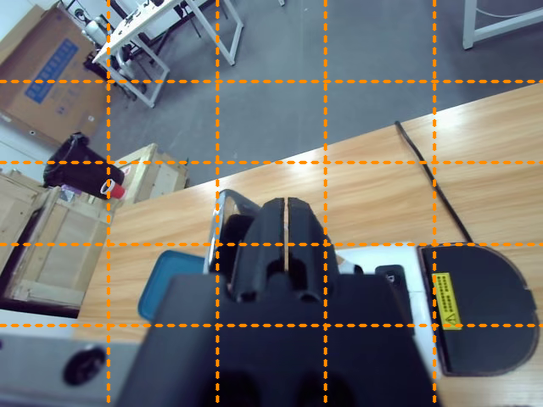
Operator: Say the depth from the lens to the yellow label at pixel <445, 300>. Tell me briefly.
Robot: Maybe 0.21 meters.
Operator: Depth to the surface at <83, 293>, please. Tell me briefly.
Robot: About 0.97 meters from the camera.
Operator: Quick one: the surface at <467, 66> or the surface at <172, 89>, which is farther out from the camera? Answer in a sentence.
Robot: The surface at <172, 89> is the more distant one.
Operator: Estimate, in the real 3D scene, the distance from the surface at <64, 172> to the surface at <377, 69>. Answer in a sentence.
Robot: I get 1.91 meters.
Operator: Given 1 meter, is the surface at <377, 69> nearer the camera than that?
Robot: No.
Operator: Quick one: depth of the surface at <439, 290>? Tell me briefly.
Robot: About 0.22 meters.
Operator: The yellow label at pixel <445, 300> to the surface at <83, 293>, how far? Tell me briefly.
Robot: 1.20 meters or so.
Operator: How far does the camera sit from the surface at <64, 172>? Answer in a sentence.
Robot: That's 1.15 meters.
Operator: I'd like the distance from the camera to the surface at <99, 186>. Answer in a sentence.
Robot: That's 1.29 meters.
